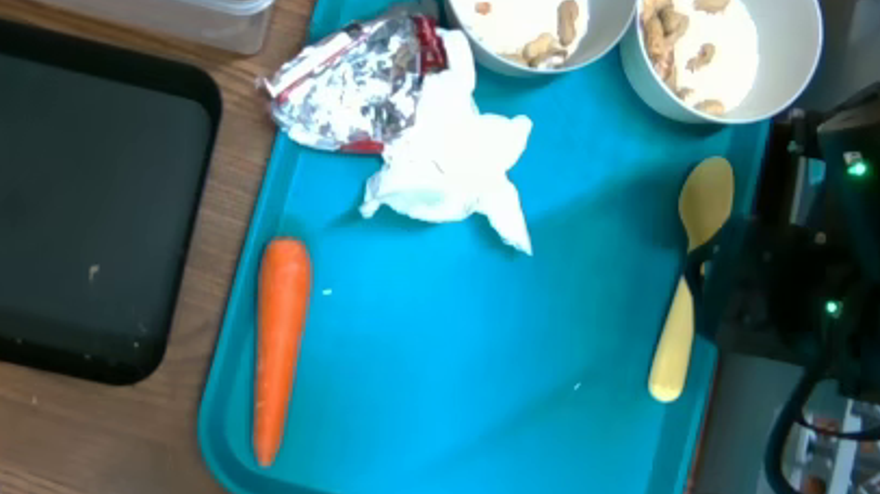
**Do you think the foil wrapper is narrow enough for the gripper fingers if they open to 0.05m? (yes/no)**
No.

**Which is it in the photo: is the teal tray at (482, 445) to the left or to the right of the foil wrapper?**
Right.

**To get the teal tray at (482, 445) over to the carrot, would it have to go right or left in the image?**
Left.

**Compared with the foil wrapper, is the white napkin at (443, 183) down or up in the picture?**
Down.

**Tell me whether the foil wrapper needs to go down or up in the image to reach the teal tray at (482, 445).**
Down.

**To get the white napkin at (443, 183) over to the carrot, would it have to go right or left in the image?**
Left.

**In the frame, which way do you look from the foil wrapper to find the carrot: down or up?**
Down.

